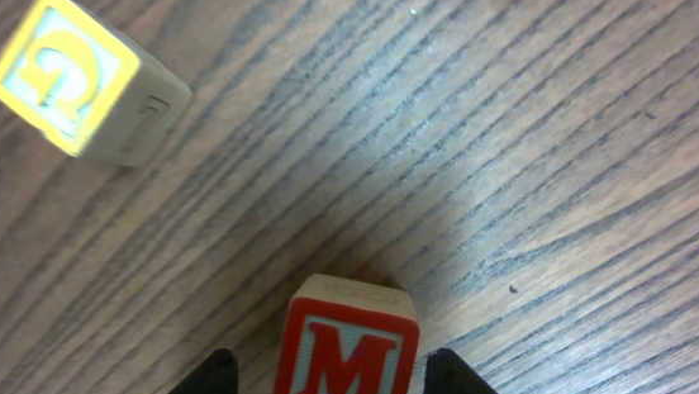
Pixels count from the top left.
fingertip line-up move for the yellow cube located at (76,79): 59 mm left; 61 mm up
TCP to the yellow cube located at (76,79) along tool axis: 32 mm
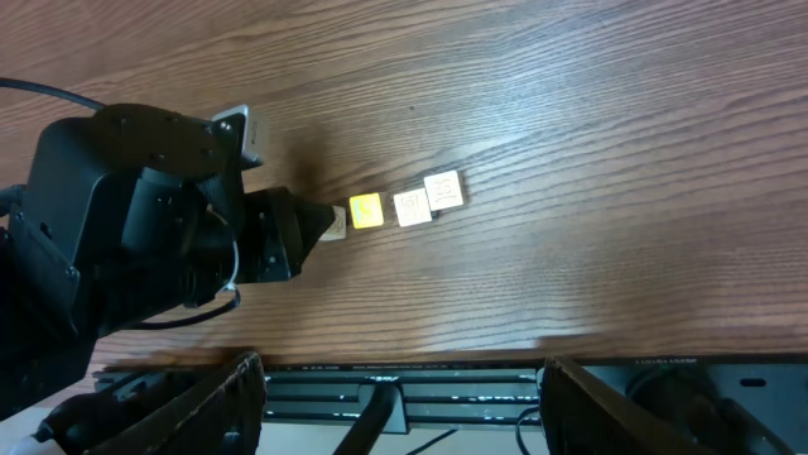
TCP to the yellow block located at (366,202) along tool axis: 283 mm
